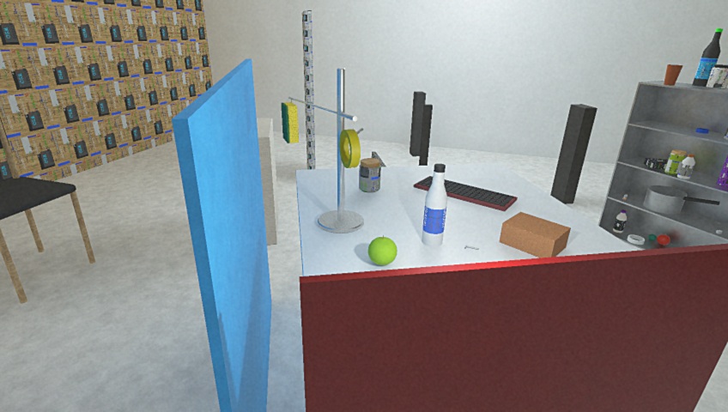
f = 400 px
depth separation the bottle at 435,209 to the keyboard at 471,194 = 37.4 centimetres
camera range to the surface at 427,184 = 154.5 centimetres
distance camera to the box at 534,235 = 109.0 centimetres
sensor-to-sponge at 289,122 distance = 109.1 centimetres
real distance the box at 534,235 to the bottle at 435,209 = 27.5 centimetres
